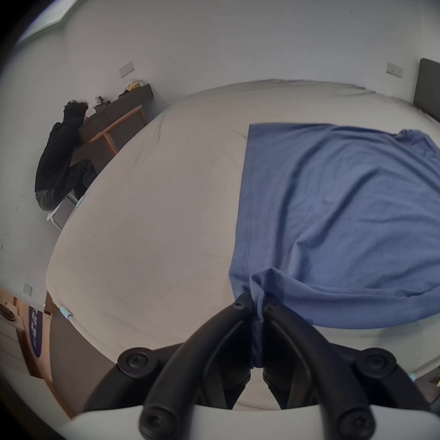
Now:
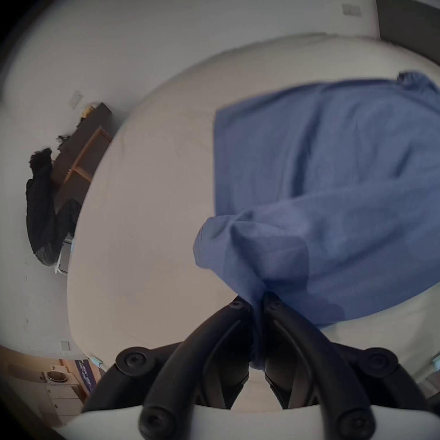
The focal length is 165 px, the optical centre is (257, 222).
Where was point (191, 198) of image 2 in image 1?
[214, 201]
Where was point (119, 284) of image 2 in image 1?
[122, 249]
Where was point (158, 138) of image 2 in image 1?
[196, 142]
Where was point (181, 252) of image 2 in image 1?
[193, 239]
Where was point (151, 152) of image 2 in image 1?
[186, 151]
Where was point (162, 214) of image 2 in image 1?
[184, 205]
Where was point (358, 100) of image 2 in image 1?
[367, 163]
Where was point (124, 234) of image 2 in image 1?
[142, 210]
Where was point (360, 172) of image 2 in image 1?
[348, 219]
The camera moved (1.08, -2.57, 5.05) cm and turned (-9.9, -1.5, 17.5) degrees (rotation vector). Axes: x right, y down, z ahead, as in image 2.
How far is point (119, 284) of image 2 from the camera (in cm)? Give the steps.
Same point in image 1: (122, 249)
Lens distortion: too large to triangulate
Depth by eye: about 20.4 cm
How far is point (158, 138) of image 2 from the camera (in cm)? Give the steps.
Same point in image 1: (196, 142)
Lens distortion: too large to triangulate
Depth by eye: about 33.4 cm
